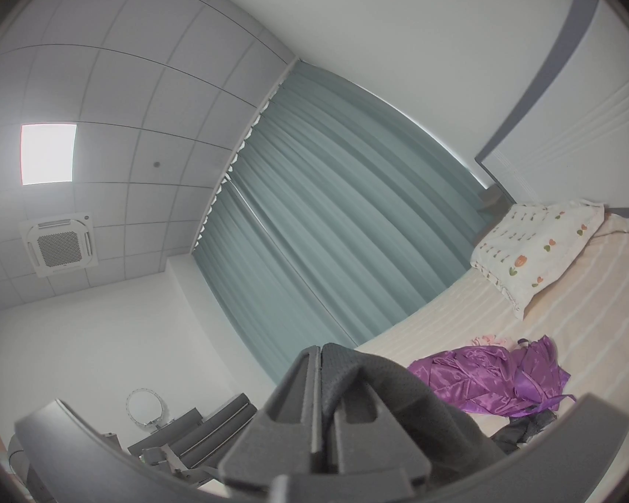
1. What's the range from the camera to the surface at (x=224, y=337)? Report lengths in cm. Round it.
approx. 255 cm
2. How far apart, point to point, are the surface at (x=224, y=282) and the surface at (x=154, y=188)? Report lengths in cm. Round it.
approx. 159 cm
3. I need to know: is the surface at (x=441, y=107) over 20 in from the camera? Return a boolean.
true
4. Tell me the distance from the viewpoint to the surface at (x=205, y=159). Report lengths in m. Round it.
approx. 1.99 m
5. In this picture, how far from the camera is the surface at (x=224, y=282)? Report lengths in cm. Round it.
approx. 268 cm
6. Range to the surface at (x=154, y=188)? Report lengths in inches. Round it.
approx. 69 in
